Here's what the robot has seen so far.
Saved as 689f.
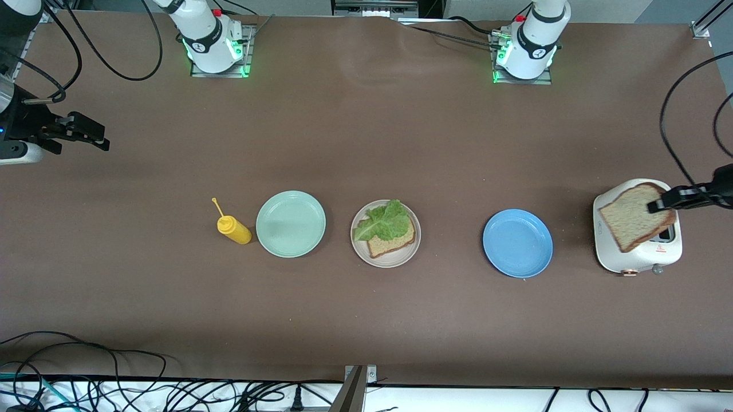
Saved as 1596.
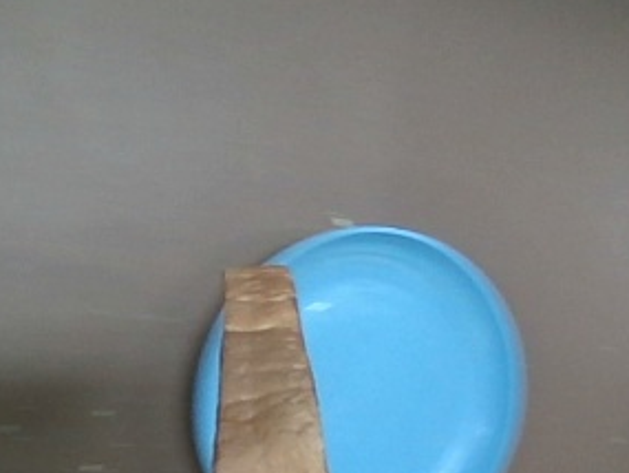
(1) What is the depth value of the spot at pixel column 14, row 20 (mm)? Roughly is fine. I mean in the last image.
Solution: 434
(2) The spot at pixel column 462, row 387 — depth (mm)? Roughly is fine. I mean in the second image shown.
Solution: 516
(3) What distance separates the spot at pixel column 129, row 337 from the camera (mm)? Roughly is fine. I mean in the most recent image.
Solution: 453
